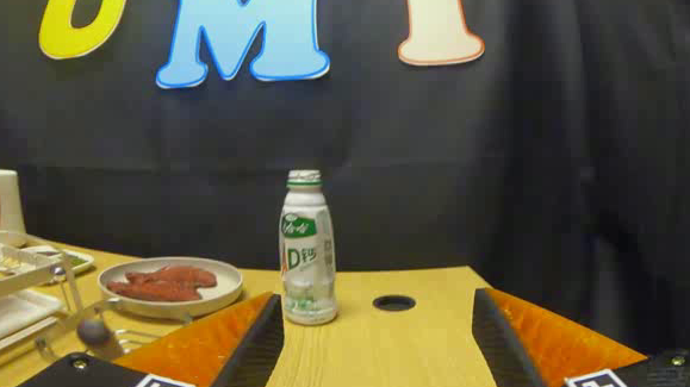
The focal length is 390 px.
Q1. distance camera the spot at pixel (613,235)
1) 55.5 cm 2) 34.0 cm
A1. 1

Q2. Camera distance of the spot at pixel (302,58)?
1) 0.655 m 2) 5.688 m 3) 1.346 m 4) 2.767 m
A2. 1

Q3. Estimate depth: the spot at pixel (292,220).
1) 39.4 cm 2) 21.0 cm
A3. 1

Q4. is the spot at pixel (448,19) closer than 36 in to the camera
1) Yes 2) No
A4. 1

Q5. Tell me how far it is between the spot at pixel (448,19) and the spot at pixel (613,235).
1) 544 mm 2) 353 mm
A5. 1

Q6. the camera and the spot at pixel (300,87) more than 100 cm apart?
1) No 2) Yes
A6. 1

